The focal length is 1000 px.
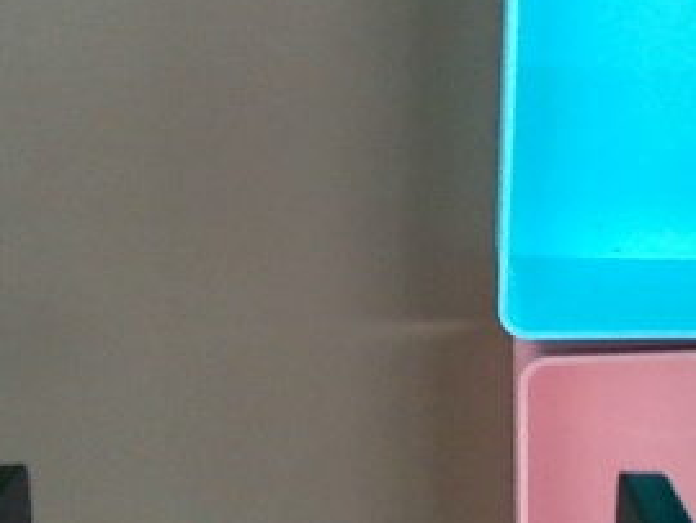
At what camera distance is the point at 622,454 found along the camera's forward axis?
2.010 feet

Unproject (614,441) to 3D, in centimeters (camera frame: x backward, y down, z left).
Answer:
(-61.1, 10.8, -16.1)

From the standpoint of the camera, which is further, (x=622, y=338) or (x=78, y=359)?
(x=78, y=359)

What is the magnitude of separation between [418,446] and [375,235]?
13.4 cm

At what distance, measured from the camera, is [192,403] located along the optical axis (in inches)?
24.22

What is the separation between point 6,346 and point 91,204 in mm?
102

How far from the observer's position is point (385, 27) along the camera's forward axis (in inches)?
21.49

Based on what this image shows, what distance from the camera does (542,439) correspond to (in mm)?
611

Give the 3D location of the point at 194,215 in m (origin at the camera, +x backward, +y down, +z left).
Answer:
(-0.581, -0.028, 0.088)

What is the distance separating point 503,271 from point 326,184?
13.3 cm

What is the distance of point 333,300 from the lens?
593 mm

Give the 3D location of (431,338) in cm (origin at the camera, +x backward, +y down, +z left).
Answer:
(-59.8, 4.4, -5.0)

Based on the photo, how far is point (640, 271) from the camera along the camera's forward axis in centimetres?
56.2

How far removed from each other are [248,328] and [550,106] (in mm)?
218

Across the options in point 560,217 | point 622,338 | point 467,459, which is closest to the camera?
point 622,338

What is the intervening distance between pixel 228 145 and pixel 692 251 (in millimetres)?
276

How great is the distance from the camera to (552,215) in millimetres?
575

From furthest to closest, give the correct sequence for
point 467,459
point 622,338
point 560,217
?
1. point 467,459
2. point 560,217
3. point 622,338

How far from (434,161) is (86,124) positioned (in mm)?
199

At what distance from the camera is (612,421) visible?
0.607 metres

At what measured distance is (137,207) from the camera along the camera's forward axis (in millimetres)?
581

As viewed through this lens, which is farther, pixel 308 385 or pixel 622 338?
pixel 308 385
